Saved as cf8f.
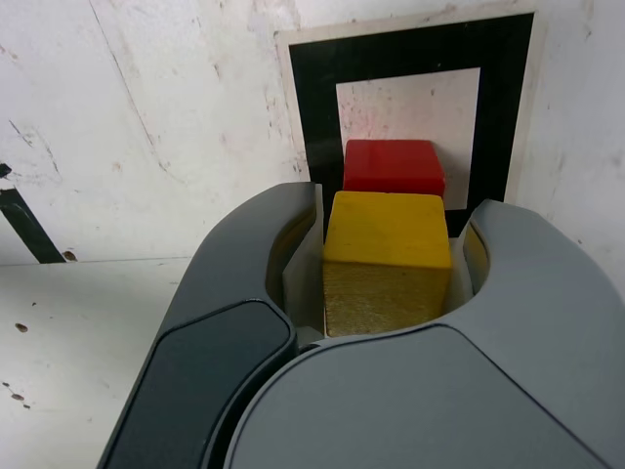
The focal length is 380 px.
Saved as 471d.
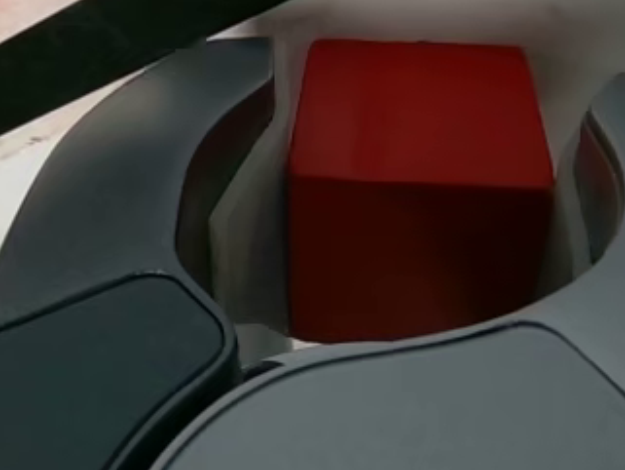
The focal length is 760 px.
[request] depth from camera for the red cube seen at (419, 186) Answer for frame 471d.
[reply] 0.112 m
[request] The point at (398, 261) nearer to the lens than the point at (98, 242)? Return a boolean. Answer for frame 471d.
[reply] False
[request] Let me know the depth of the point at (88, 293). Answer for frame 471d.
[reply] 0.076 m
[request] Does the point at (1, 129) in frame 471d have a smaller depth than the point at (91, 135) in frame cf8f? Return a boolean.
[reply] True
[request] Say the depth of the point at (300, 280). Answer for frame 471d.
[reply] 0.124 m
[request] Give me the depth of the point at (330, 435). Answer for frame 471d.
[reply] 0.061 m
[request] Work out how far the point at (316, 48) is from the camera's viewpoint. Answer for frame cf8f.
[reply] 0.160 m
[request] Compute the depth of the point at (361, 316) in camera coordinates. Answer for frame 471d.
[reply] 0.128 m
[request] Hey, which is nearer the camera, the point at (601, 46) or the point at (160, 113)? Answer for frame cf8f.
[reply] The point at (601, 46)
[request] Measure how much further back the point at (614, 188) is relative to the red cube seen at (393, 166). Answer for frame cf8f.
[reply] 0.029 m
